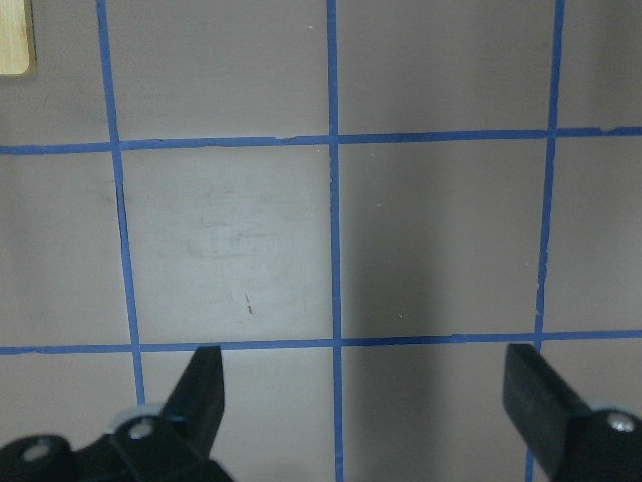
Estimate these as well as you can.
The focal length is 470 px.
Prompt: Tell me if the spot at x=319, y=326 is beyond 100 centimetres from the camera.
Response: no

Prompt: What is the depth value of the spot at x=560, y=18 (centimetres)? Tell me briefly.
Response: The spot at x=560, y=18 sits 49.5 centimetres from the camera.

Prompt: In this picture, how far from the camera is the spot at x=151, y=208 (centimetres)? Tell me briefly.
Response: Seen from the camera, the spot at x=151, y=208 lies at a depth of 53.1 centimetres.

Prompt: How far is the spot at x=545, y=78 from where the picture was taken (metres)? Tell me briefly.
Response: Looking through the camera, the spot at x=545, y=78 is about 0.506 metres away.

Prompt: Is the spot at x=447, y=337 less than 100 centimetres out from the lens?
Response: yes

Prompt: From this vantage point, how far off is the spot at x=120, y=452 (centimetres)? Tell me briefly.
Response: The estimated depth of the spot at x=120, y=452 from the camera is 9.2 centimetres.

